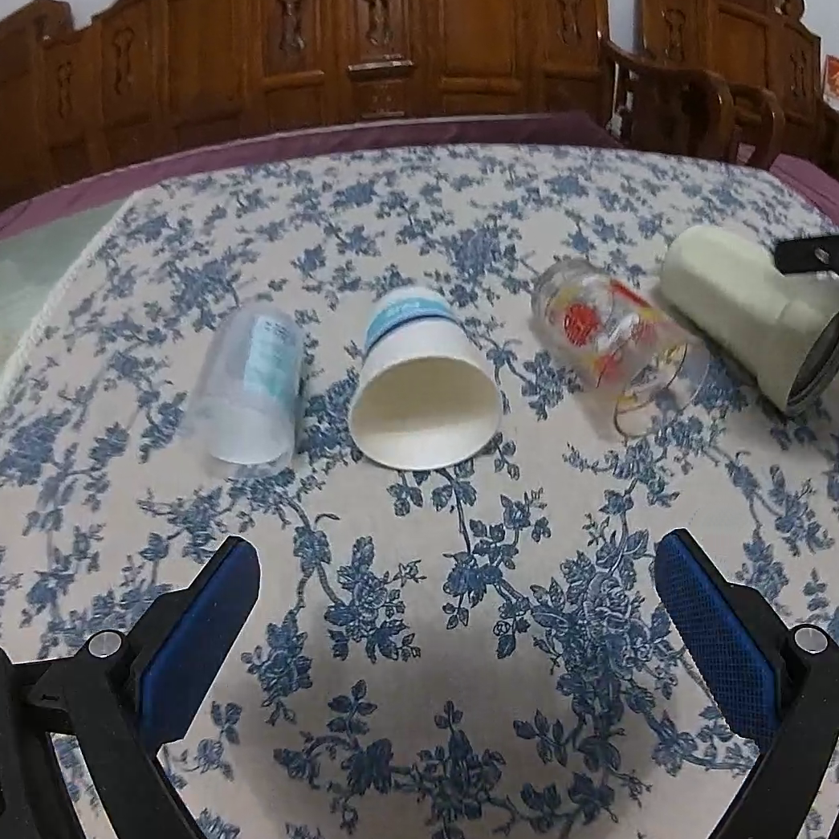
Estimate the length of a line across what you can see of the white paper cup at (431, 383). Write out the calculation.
Actual span ≈ 6.4 cm
Opposite edges: (362, 368), (501, 398)
Span in pixels = sqrt((501 - 362)^2 + (398 - 368)^2) = 142 px
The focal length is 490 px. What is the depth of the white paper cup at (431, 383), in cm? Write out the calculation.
Depth = focal length * actual span / span in pixels = 490 * 6.4 / 142 = 22.1 cm
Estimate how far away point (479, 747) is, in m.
0.156
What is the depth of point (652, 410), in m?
0.278
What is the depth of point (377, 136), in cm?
97.1
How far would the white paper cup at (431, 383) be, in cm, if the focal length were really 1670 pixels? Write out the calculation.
Depth = focal length * actual span / span in pixels = 1670 * 6.4 / 142 = 75.3 cm
